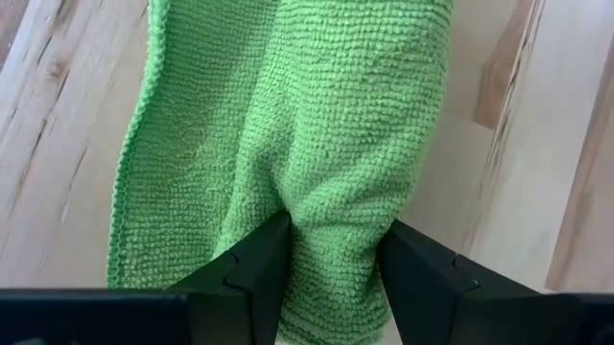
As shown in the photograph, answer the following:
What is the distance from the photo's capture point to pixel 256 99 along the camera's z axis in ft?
0.309

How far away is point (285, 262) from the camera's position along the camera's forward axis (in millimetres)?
92

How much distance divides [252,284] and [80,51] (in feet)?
0.269

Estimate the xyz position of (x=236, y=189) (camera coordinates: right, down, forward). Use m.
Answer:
(-0.022, 0.004, 0.095)

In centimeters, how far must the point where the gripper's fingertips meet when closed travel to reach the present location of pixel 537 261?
7.6

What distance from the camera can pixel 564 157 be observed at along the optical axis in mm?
114

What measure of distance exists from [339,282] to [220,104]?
6.4 centimetres

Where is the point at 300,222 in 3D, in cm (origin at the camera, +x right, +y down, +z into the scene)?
(-0.3, 1.4, 9.0)

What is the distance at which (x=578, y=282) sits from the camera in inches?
4.64

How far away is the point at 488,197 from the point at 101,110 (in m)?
0.128

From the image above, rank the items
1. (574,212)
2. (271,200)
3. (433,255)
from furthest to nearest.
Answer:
1. (574,212)
2. (271,200)
3. (433,255)

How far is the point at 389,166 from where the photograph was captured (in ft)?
0.259

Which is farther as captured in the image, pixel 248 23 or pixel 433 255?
pixel 248 23

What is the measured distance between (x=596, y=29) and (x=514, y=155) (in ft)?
0.186

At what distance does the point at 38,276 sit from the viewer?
0.287 feet

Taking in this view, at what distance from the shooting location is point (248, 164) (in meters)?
0.092

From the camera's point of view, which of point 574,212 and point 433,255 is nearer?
point 433,255

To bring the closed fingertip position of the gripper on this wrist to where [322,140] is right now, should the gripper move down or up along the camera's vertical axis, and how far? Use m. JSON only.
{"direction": "up", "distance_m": 0.028}

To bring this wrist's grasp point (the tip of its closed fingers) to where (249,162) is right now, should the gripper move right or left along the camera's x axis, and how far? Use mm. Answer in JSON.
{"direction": "left", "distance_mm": 28}

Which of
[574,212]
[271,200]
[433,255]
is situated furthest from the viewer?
[574,212]

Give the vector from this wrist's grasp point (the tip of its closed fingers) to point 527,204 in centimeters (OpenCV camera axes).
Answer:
(6.9, -0.8, 0.3)

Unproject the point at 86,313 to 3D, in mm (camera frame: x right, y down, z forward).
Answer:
(-25, 15, 34)

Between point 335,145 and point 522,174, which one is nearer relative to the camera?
point 335,145

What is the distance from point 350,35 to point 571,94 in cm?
9.4

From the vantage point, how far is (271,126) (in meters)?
0.089

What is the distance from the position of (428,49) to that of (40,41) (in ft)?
0.341

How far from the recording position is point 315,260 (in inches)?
3.50
